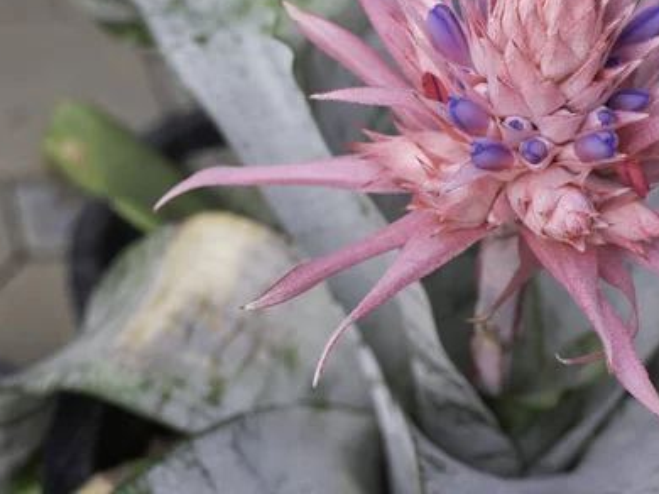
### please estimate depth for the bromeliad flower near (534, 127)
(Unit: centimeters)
About 35.1 centimeters.

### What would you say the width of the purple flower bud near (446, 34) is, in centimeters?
About 0.8 centimeters.

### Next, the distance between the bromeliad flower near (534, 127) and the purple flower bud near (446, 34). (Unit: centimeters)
About 3.2 centimeters.

